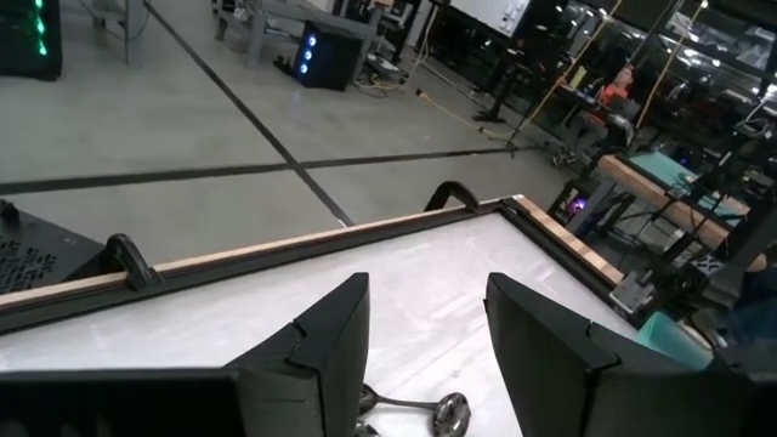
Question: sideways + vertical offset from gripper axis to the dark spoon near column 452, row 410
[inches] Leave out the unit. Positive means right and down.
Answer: 2.0, 10.5

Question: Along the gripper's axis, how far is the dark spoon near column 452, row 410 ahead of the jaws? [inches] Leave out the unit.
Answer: 8.6

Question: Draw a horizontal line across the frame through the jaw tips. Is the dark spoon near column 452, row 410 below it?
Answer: yes

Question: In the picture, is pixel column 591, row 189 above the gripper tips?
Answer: yes

